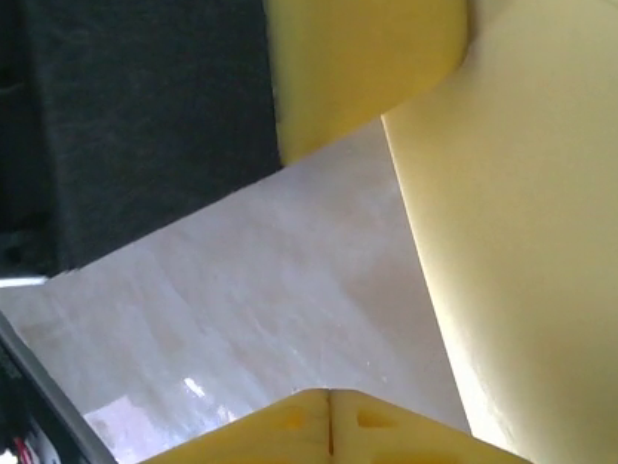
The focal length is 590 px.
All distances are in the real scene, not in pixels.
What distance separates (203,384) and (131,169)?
0.137 metres

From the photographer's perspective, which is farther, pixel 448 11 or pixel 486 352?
pixel 486 352

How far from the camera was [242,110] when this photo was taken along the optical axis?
74 mm

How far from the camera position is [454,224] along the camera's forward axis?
107 millimetres

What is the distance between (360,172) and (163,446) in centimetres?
16.8

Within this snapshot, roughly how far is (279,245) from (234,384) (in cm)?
5.8

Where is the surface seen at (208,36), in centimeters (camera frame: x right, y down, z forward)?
(-1.2, -2.4, 7.1)

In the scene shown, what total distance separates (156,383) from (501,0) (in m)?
0.190

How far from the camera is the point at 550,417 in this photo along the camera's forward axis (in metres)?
0.103

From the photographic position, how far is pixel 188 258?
0.601ft

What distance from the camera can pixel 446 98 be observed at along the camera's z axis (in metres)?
0.100

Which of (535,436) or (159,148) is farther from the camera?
(535,436)

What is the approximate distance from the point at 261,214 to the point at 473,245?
0.202ft

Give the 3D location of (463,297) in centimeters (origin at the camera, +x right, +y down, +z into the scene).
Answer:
(2.9, 1.2, 11.0)

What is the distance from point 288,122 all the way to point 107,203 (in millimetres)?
26

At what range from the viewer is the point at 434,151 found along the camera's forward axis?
105 mm

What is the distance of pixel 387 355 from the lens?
12.9cm

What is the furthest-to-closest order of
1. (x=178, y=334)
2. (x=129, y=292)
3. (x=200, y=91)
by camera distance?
(x=129, y=292), (x=178, y=334), (x=200, y=91)

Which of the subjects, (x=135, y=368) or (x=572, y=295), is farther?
(x=135, y=368)

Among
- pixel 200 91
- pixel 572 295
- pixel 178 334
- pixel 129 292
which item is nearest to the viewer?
pixel 200 91

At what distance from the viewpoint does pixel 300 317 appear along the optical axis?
149 millimetres

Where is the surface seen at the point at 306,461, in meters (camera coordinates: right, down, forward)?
(0.000, 0.027, 0.069)

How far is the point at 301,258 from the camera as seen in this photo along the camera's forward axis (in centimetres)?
14.2
